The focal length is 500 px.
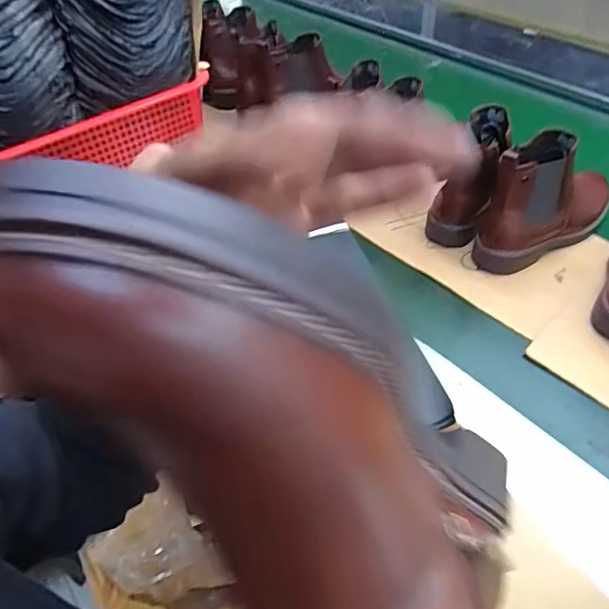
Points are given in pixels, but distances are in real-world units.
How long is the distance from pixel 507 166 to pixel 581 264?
205 mm

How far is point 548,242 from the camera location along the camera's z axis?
69.8cm

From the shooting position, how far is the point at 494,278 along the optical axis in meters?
0.69

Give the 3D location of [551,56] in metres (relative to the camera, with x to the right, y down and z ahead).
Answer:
(0.573, -0.577, 1.155)

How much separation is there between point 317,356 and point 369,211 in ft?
2.28

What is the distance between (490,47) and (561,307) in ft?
2.77

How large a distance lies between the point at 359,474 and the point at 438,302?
1.798 feet

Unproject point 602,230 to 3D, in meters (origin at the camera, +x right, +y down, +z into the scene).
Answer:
(0.453, -0.113, 0.745)

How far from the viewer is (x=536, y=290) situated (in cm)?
66.3

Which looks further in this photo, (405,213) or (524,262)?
(405,213)

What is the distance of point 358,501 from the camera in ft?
0.45

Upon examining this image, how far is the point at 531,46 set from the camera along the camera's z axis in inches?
46.26

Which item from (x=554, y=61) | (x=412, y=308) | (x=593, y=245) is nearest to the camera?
(x=412, y=308)

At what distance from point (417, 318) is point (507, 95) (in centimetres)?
74.1

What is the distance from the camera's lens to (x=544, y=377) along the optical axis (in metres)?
0.58

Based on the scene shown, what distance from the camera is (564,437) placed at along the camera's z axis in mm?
525

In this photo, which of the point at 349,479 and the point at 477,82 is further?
the point at 477,82

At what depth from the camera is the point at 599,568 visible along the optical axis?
1.341ft

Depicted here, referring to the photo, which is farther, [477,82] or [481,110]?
[477,82]

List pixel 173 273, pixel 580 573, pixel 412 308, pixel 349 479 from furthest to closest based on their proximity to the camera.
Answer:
pixel 412 308, pixel 580 573, pixel 349 479, pixel 173 273

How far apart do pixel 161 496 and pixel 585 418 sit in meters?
0.61

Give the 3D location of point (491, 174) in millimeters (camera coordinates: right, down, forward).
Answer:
(257, -178, 682)

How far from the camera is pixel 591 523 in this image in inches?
17.14
